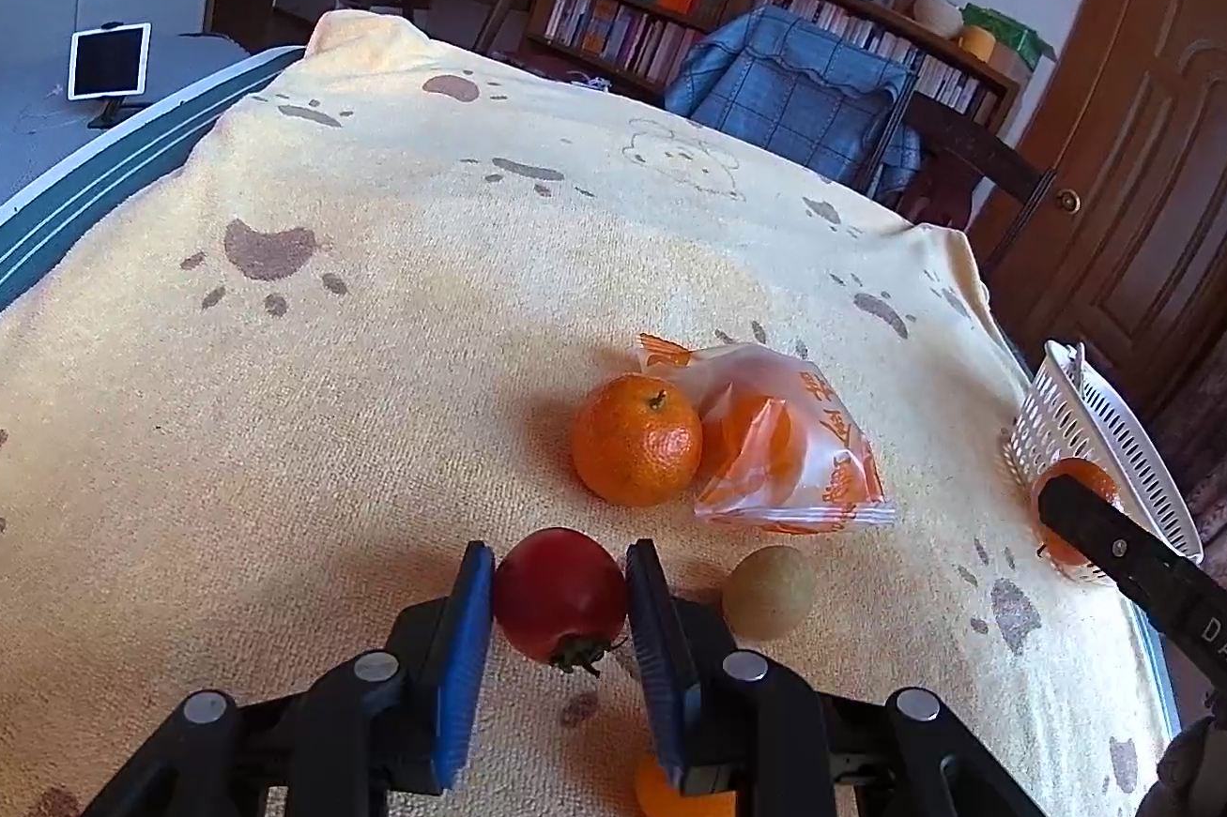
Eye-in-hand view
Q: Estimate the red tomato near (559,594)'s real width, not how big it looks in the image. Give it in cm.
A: Around 2.9 centimetres, I'd say.
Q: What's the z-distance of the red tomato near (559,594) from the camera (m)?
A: 0.111 metres from the camera.
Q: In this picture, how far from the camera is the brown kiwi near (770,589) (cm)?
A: Approximately 14.6 centimetres.
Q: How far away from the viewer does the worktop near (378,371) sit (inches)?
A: 7.2 inches from the camera.
